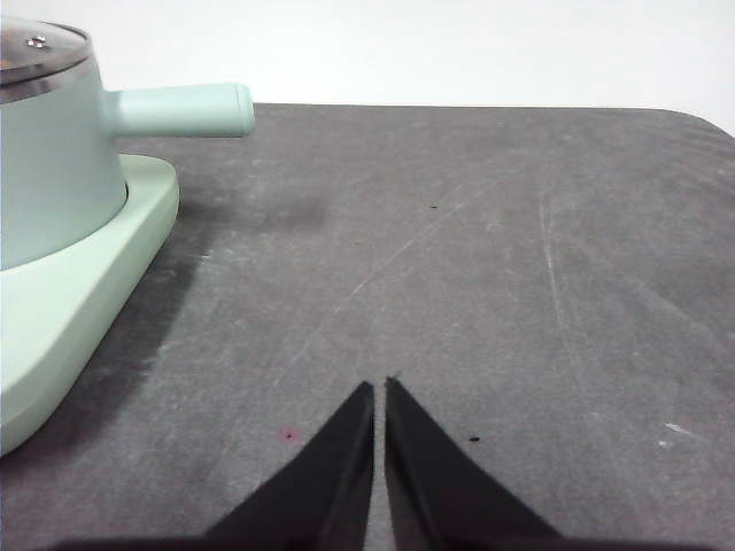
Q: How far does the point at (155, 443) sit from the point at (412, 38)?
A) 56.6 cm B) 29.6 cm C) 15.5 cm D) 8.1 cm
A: A)
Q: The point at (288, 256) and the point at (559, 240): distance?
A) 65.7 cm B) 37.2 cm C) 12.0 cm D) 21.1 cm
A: D)
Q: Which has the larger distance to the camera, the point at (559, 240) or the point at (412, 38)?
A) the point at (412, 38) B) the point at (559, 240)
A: A)
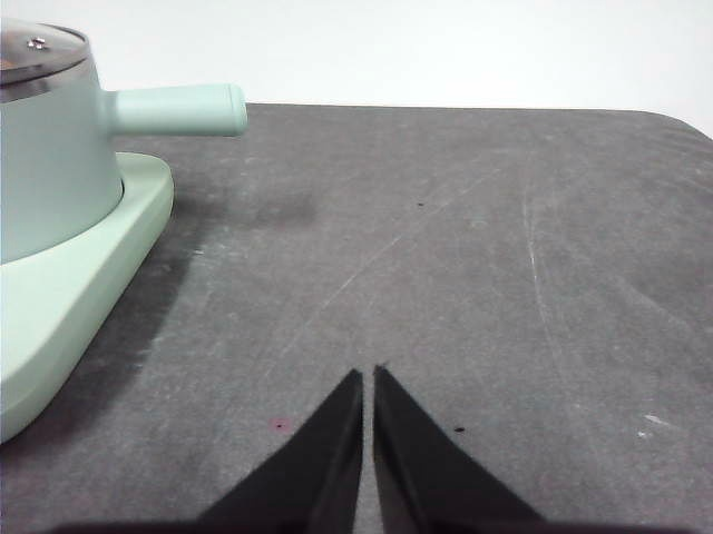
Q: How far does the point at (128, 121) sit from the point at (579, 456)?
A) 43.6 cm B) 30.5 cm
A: B)
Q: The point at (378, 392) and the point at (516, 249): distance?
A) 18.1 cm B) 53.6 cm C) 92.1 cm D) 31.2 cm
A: D)
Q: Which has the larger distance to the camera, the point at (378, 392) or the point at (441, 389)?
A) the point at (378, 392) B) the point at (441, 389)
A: B)
